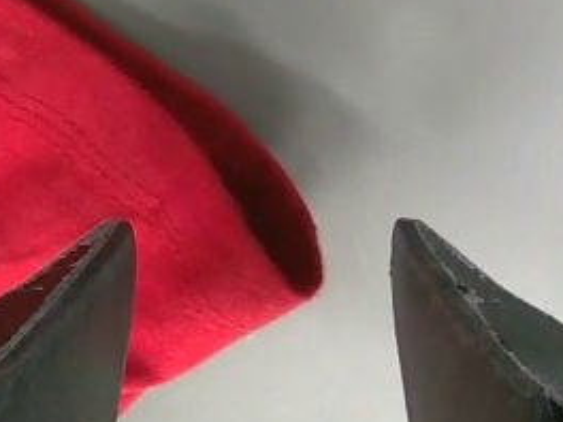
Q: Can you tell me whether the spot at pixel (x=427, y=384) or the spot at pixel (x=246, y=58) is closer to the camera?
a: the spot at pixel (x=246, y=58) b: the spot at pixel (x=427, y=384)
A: b: the spot at pixel (x=427, y=384)
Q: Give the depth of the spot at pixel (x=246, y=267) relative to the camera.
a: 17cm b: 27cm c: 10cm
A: a: 17cm
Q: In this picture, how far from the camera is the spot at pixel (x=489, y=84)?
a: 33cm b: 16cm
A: b: 16cm
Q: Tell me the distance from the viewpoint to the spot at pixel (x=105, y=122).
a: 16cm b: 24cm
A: a: 16cm
